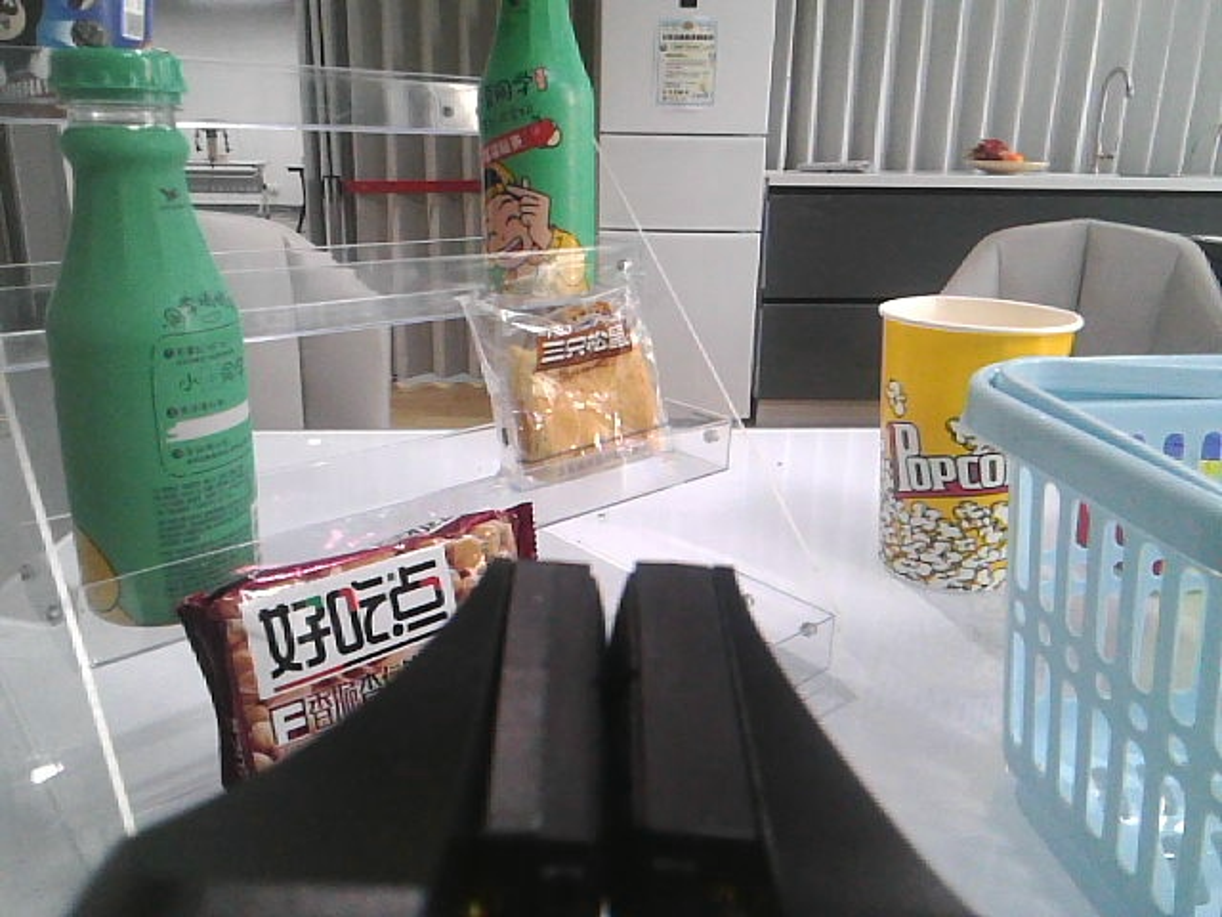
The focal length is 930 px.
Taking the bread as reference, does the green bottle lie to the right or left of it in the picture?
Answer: Left.
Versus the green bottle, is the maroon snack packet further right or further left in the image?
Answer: Right.
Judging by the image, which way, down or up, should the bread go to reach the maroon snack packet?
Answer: Down.
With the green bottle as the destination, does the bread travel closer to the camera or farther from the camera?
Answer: Closer.
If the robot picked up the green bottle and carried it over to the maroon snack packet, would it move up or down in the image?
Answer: Down.
